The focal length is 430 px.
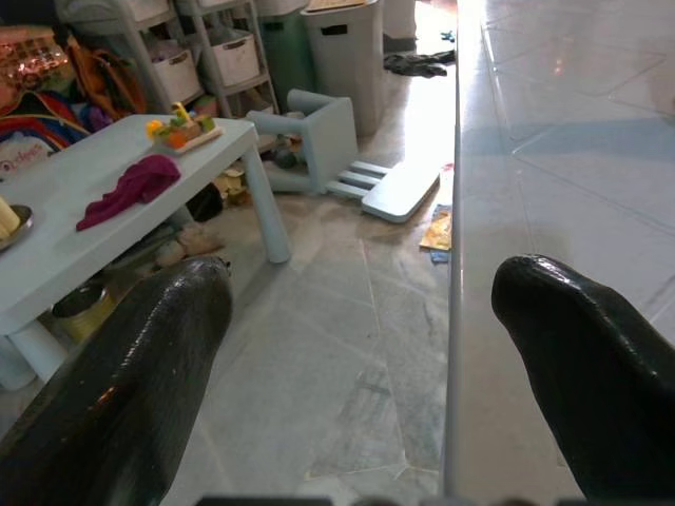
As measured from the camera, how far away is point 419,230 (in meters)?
1.333

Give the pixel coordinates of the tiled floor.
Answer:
(338,349)

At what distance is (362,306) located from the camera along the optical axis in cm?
112.8

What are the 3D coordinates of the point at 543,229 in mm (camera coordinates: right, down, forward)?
(95, -12, 198)

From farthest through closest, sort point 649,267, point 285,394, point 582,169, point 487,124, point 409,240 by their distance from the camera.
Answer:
1. point 409,240
2. point 285,394
3. point 487,124
4. point 582,169
5. point 649,267

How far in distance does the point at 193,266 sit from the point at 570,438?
0.079 meters

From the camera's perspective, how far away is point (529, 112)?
11.75 inches

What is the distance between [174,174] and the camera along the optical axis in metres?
0.879

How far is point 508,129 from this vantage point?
28.3cm

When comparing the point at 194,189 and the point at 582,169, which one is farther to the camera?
the point at 194,189

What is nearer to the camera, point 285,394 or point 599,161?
point 599,161

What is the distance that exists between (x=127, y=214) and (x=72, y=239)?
0.105 metres

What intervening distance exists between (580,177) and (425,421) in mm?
755

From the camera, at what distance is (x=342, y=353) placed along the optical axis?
3.359ft

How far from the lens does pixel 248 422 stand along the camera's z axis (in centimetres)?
92.1

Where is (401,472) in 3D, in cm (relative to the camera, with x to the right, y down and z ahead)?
(11.7, 41.8, 81.2)

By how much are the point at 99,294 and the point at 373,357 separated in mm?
711

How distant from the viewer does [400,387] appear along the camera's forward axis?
94.0 centimetres
